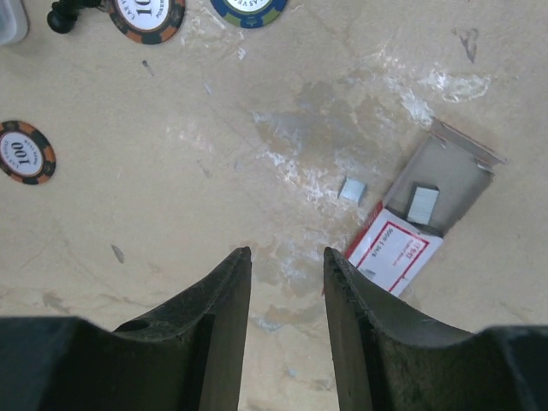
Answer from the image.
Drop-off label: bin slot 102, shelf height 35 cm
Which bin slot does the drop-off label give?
The label gives bin slot 102.
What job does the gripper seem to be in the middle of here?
Probably putting small pieces into a box.
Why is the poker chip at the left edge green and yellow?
It isn't green and yellow; that chip is black and orange with a white centre.
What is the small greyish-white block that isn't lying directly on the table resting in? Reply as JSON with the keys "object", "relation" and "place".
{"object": "small greyish-white block", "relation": "in", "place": "open box"}
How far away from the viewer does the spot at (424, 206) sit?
About 19.2 cm from the camera.
